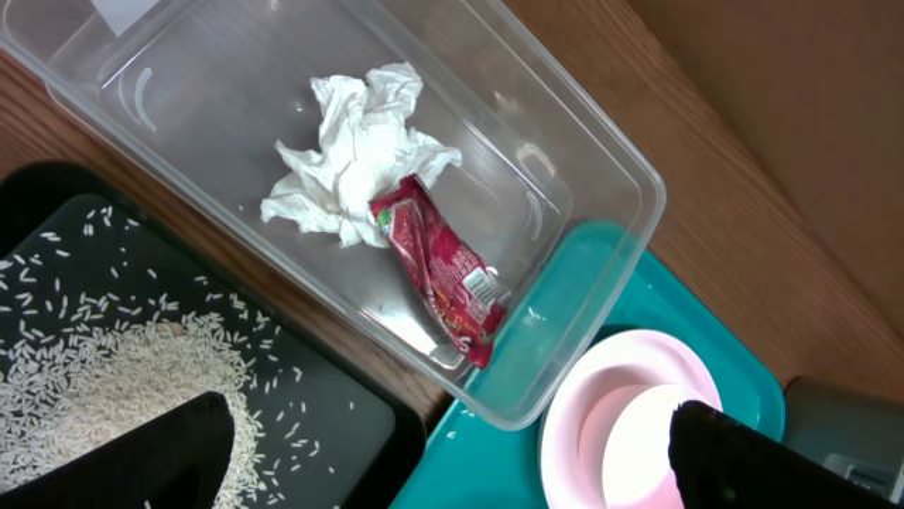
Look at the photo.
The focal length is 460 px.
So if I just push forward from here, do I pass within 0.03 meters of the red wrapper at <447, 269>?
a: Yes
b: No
b
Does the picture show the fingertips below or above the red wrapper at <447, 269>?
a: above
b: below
b
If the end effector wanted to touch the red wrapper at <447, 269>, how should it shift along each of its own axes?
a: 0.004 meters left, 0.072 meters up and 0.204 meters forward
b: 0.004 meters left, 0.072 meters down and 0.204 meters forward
b
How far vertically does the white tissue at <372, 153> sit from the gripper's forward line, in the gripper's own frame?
0.006 meters up
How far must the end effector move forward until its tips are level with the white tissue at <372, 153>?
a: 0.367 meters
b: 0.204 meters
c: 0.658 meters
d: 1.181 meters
b
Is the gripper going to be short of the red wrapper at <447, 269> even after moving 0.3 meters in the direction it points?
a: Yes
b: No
b
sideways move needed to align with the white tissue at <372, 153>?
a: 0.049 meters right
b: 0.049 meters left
b
